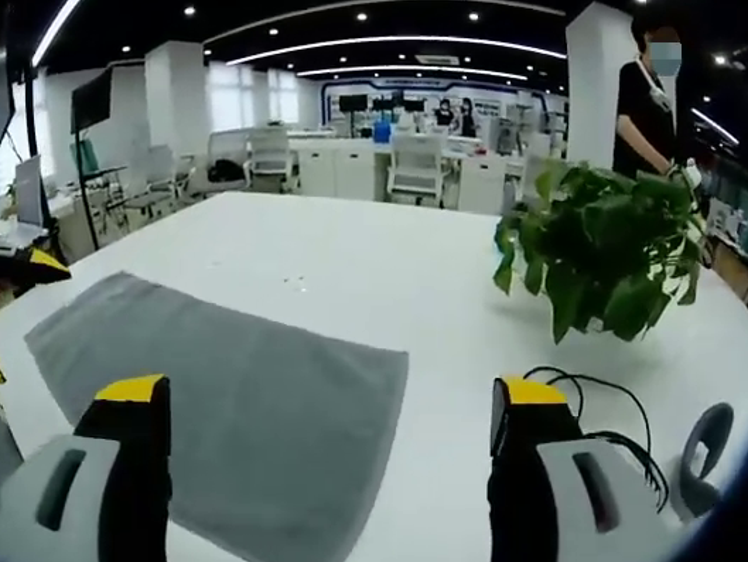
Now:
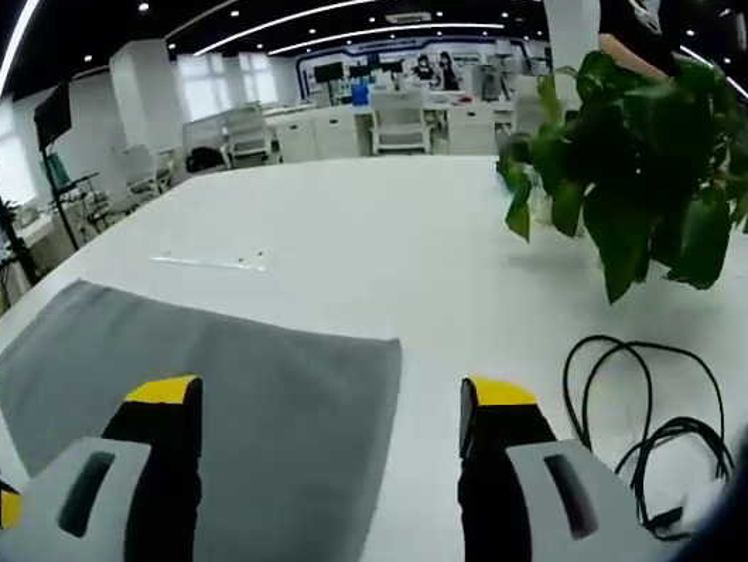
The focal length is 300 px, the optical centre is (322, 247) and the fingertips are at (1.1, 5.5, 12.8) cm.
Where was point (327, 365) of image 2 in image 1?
[355, 367]
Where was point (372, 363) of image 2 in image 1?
[387, 368]
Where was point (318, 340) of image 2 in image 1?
[348, 349]
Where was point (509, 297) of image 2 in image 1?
[487, 335]
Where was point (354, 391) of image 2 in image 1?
[374, 385]
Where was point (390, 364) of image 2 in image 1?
[400, 371]
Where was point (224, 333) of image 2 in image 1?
[268, 335]
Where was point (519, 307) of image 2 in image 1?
[492, 342]
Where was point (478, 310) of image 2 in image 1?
[463, 340]
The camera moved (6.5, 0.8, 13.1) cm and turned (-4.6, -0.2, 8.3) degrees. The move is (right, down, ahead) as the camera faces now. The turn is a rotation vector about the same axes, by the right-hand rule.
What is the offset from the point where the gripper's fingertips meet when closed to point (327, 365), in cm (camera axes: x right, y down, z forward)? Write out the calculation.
In image 1: (355, 367)
Lens distortion: too large to triangulate
Depth by eye ≈ 27.4 cm
Right of the camera ≈ 0.5 cm
Down from the camera ≈ 11.4 cm
Offset = (right, down, depth) - fingertips = (0.5, 11.4, 27.4) - (1.1, 5.5, 12.8) = (-0.6, 5.9, 14.6) cm
Between the fingers? no
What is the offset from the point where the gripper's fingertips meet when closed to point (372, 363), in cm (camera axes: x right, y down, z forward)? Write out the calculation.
In image 1: (387, 368)
Lens distortion: too large to triangulate
Depth by eye ≈ 26.7 cm
Right of the camera ≈ 4.7 cm
Down from the camera ≈ 10.9 cm
Offset = (right, down, depth) - fingertips = (4.7, 10.9, 26.7) - (1.1, 5.5, 12.8) = (3.6, 5.4, 13.9) cm
Between the fingers? no
